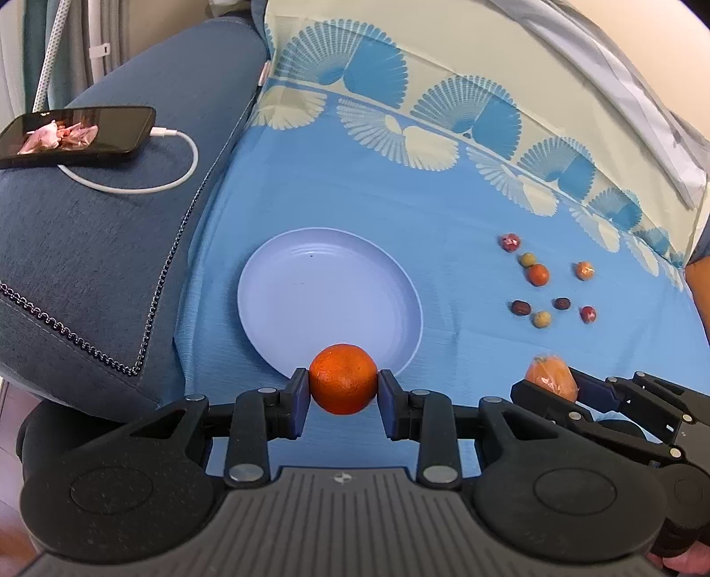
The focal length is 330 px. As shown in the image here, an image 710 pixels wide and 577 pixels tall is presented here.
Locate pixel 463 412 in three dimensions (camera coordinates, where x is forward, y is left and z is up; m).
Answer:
(0.100, -0.039, -0.039)

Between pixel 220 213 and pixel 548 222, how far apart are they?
0.653m

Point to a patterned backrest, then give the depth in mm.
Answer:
(443, 88), 565 mm

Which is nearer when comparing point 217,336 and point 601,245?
point 217,336

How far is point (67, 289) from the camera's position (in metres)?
0.154

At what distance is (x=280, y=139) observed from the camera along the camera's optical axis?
509mm

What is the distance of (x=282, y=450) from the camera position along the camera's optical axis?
0.269m

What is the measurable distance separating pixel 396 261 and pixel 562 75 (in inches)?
24.77

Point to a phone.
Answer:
(75,133)

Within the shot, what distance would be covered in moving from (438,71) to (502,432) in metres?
0.693

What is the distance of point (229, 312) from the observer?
0.316 meters

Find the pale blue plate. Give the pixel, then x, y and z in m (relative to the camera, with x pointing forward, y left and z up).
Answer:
(328, 284), at (0.374, 0.019, 0.014)

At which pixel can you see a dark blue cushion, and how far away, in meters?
(88, 231), 0.174 meters

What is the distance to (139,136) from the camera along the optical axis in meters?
0.199

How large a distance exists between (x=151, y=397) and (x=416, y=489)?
9.68 inches

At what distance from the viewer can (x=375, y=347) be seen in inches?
13.62

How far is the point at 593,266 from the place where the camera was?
0.597 metres

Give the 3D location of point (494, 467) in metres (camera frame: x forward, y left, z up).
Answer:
(0.059, -0.032, -0.037)

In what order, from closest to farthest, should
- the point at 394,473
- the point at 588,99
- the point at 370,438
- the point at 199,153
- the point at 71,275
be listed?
the point at 394,473 → the point at 71,275 → the point at 370,438 → the point at 199,153 → the point at 588,99

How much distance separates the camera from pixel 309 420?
29.0 cm

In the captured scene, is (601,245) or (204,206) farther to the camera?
(601,245)

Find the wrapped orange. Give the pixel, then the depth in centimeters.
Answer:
(550, 375), 16.3 centimeters
